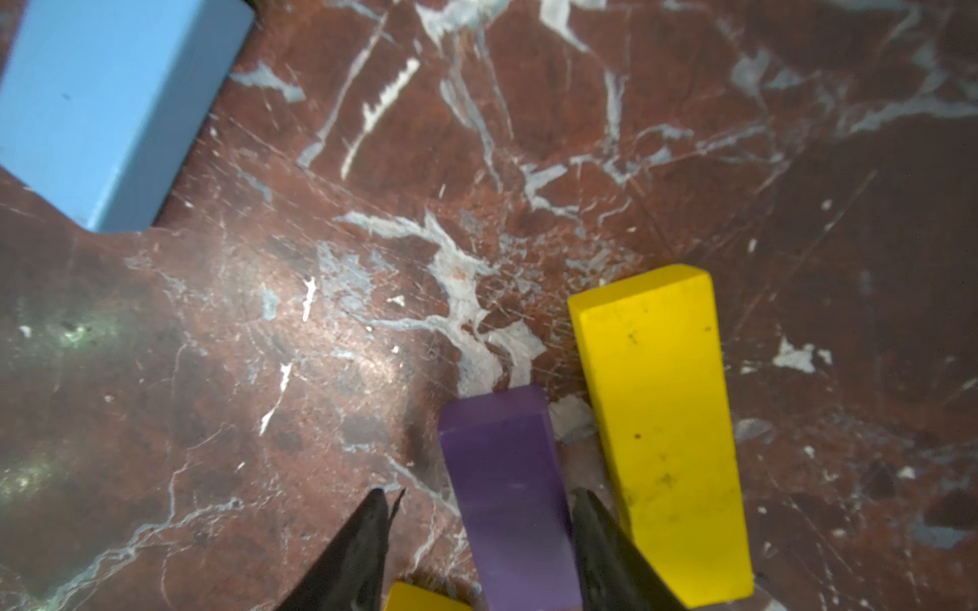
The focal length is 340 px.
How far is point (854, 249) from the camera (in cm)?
8.8
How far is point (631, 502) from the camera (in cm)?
9.2
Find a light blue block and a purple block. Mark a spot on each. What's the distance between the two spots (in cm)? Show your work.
Light blue block: at (117, 68), depth ≈ 7.1 cm
Purple block: at (494, 429), depth ≈ 8.8 cm
Gap across the image ≈ 10.9 cm
Depth gap = 8.8 - 7.1 = 1.7 cm
Distance = sqrt(gap across the image^2 + depth gap^2) = sqrt(10.9^2 + 1.7^2) = 11.0 cm
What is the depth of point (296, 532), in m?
0.117
